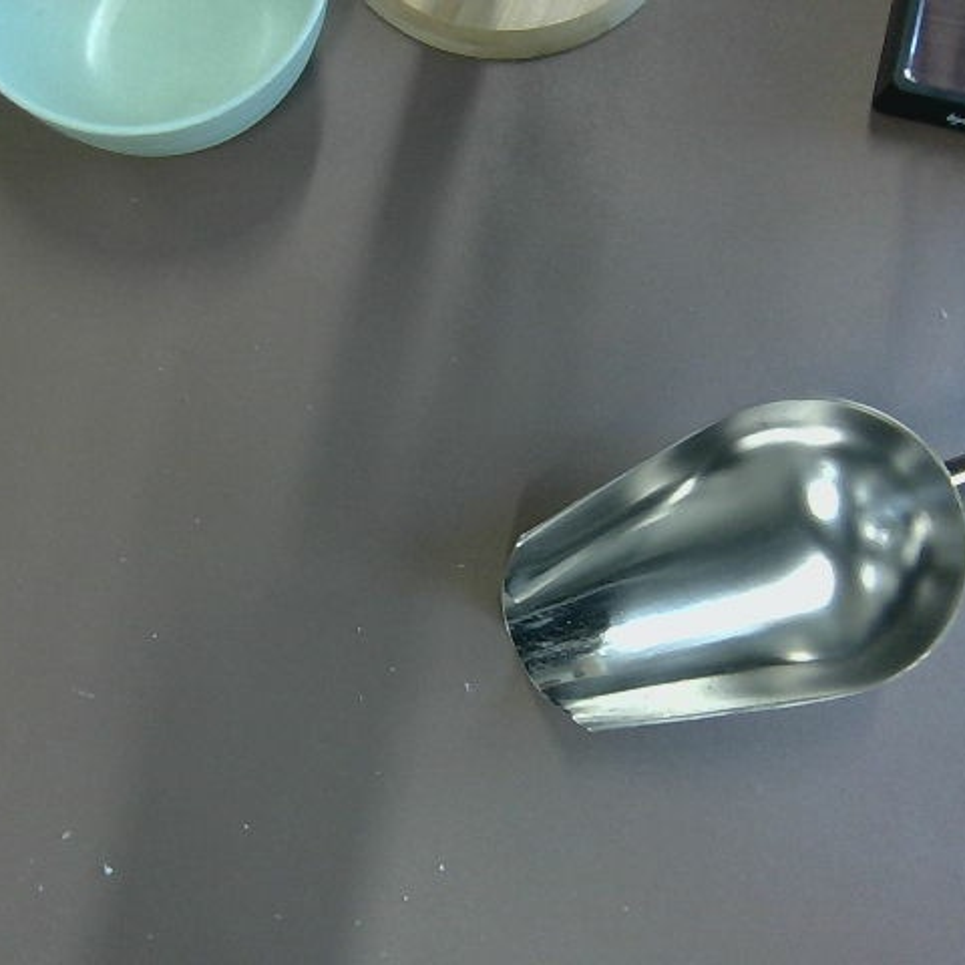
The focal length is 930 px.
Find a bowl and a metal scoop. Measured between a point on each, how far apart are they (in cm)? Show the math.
Bowl: at (151, 79), depth: about 36.1 cm
Metal scoop: at (777, 561), depth: about 31.2 cm
Gap in the image plane: about 28.8 cm
Depth gap = 36.1 - 31.2 = 4.9 cm
Total distance = sqrt(gap in the image plane^2 + depth gap^2) = sqrt(28.8^2 + 4.9^2) = 29.2 cm
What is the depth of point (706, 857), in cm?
32.3
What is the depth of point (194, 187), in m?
0.362
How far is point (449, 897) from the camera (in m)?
0.324
